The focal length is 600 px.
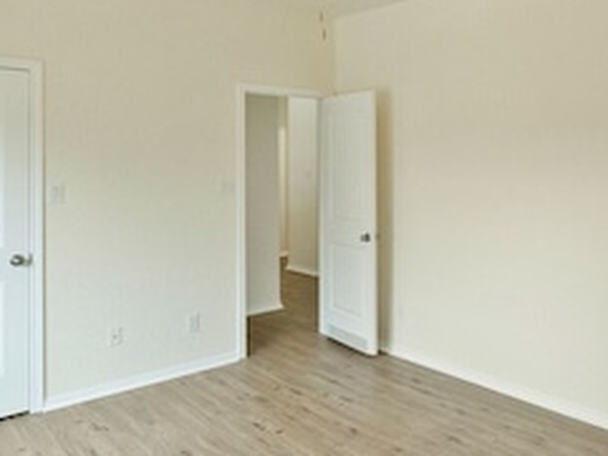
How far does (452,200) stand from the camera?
13.8ft

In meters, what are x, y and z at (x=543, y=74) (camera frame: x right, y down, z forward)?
(1.51, -0.96, 3.43)

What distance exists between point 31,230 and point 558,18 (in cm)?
345

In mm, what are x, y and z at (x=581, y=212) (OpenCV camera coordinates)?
(1655, -90, 3293)

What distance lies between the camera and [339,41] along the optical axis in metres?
5.12

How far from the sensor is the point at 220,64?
459 centimetres

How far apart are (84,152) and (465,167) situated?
2.49 metres

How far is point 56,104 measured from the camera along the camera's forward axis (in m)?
4.10

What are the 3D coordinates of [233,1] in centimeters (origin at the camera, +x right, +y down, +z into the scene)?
(-47, -174, 459)

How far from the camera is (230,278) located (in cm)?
484

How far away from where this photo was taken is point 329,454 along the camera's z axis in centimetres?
334

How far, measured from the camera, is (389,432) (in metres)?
3.53

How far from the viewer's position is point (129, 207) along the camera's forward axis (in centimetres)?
441

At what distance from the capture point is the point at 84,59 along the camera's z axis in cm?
416

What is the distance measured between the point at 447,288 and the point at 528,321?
28.7 inches

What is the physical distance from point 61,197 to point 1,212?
32 centimetres

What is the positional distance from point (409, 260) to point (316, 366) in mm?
1037

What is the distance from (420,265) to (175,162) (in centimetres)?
192
